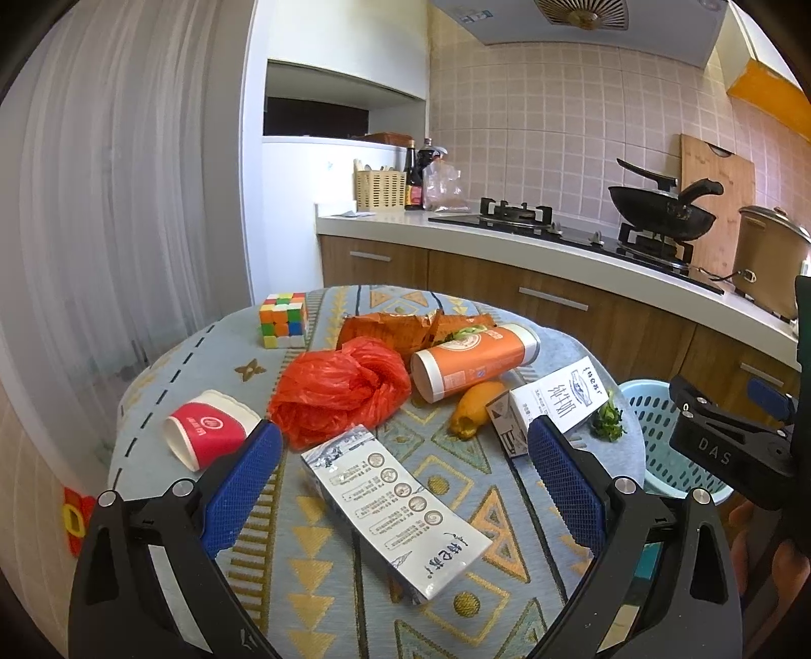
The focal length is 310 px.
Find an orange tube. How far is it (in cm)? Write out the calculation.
Position in the image: (471, 363)
Endpoints: (467, 337), (484, 381)
Apparent size = √((484 - 467)² + (381 - 337)²) = 47 px
Physical size ≈ 4.7 cm
Distance = focal length · physical size / apparent size = 310 · 4.7 / 47 = 31.0 cm
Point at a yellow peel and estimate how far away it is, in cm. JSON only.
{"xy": [476, 408], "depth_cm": 26.7}
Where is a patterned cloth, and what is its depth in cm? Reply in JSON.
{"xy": [324, 598], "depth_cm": 13.7}
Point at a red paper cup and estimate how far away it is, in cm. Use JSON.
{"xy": [208, 431], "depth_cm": 20.6}
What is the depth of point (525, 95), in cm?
84.3
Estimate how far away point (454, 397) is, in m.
0.321
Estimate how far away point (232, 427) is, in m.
0.227
